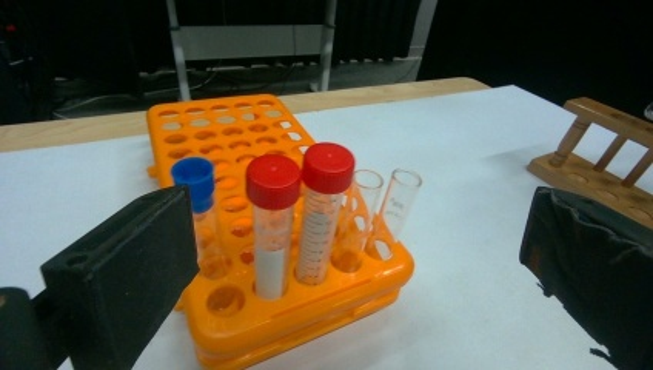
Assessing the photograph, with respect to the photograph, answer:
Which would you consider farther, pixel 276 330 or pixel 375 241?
pixel 375 241

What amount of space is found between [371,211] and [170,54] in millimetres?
2088

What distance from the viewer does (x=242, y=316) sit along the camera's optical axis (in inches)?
6.12

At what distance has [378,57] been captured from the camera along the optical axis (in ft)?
8.058

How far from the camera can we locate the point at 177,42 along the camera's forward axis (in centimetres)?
144.8

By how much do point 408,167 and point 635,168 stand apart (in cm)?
22.6

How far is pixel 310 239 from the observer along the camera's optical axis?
15.3cm

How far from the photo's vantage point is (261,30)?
1.618 meters

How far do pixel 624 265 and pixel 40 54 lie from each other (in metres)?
2.040

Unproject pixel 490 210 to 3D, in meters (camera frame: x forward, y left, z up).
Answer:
(0.315, -0.155, -0.023)

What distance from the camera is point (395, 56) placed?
2.524m

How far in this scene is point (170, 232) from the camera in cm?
7.6

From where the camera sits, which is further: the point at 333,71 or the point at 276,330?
the point at 333,71

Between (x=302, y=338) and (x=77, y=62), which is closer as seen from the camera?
(x=302, y=338)

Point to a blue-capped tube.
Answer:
(193,181)

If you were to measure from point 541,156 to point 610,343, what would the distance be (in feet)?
1.235

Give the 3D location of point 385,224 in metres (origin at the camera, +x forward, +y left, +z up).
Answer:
(0.182, -0.032, -0.021)

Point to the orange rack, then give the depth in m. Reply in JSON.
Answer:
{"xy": [231, 134], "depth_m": 0.290}

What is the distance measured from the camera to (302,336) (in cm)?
18.5
